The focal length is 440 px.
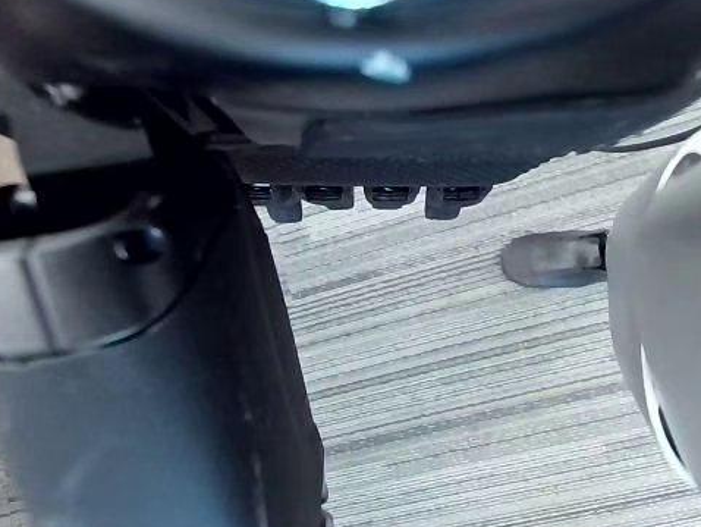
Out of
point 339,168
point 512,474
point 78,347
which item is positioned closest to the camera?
point 78,347

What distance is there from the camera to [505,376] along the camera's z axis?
0.525 m

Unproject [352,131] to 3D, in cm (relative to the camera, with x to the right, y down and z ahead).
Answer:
(0.0, -1.8, 6.3)

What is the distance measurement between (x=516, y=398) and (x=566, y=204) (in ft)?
0.778

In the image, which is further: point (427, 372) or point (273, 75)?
point (427, 372)

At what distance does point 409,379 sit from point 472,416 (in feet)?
0.272

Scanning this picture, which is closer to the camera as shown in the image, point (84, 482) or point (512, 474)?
point (84, 482)

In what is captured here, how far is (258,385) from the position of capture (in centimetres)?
6.2

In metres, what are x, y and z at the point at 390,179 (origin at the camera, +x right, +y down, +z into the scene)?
(0.008, -0.016, 0.088)

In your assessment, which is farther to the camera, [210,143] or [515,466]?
[515,466]

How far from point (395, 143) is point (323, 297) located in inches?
20.22

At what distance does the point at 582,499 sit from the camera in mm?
491

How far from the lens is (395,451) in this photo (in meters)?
0.529

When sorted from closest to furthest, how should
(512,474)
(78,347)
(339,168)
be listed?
1. (78,347)
2. (339,168)
3. (512,474)

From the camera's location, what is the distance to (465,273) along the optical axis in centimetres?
55.3

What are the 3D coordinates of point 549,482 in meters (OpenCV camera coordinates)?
(0.224, 0.247, 0.499)

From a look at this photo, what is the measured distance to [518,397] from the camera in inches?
20.43

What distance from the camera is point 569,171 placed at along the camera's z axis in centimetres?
55.6

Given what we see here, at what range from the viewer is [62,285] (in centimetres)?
4.5

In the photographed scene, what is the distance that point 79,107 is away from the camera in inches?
1.94

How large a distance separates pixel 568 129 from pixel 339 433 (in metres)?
0.532

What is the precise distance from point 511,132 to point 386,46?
26mm
